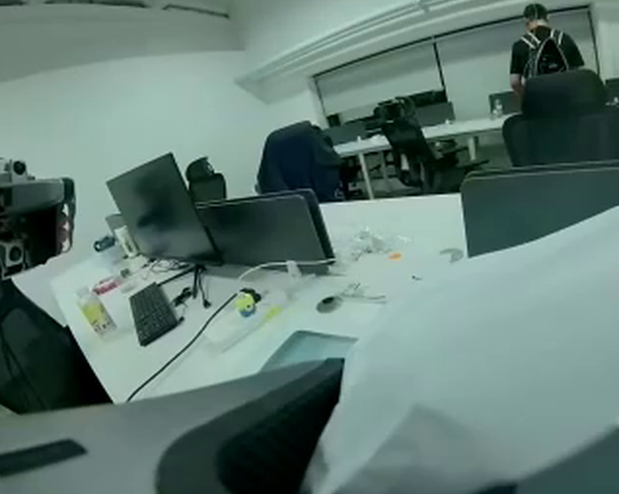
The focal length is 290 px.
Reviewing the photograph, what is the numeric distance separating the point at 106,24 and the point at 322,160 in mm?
3283

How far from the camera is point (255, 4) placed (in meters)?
3.34

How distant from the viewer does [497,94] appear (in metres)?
2.45

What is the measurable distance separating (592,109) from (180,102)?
3.92m

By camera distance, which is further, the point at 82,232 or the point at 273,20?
the point at 273,20

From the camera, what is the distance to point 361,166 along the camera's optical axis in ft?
12.04

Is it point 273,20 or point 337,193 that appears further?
point 273,20

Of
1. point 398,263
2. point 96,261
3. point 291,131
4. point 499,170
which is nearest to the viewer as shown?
point 499,170

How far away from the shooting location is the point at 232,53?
12.392 ft

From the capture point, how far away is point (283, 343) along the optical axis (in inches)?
22.16

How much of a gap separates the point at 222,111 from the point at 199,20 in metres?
1.40

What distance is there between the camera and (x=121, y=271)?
4.120 ft

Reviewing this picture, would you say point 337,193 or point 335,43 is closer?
point 337,193

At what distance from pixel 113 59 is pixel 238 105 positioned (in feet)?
5.75

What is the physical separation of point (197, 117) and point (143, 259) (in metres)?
2.59

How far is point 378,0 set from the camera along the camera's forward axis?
2521 millimetres

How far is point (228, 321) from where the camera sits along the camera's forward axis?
0.74 meters

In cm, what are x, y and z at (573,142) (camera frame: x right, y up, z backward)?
(102.5, 38.7, -83.7)

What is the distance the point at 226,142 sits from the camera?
12.441 feet

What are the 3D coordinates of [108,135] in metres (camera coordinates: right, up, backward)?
(-2.171, 1.128, -2.710)

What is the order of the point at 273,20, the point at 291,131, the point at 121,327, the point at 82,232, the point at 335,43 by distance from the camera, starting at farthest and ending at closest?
the point at 273,20
the point at 335,43
the point at 82,232
the point at 291,131
the point at 121,327

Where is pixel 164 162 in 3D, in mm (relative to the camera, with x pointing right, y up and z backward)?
(-423, 235, -792)

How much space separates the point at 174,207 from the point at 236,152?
10.815 feet
